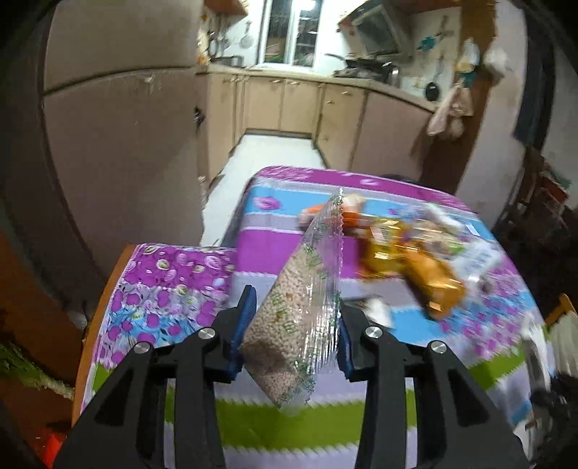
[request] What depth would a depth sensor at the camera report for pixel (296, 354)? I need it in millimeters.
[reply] around 76 mm
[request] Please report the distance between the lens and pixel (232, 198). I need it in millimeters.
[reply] around 1348 mm
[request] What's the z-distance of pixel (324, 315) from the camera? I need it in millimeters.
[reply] around 85 mm
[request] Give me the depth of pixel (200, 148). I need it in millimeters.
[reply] around 1106 mm
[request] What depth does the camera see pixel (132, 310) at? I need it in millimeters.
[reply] around 234 mm
